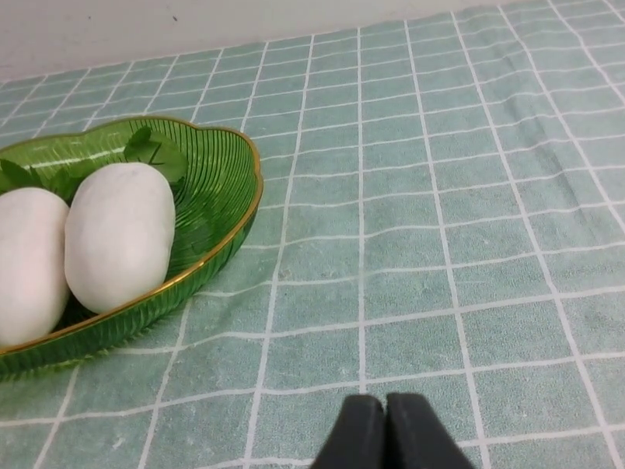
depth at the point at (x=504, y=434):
0.275m
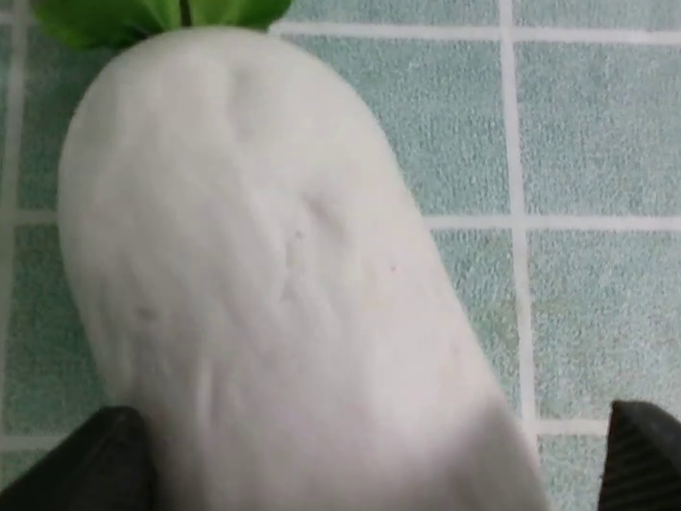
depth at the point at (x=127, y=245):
0.114m
